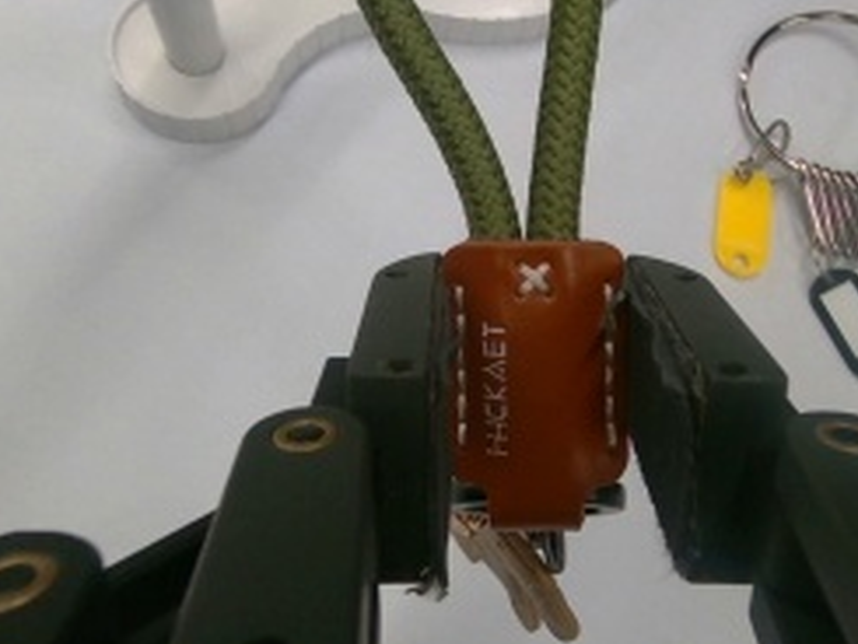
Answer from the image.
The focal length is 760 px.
<question>Would the robot find the yellow tag too wide for its fingers, which open to 5 centimeters? Return a boolean.</question>
<answer>False</answer>
<question>To sit in the horizontal centre of the image, should the yellow tag move right or left?</question>
<answer>Left.</answer>
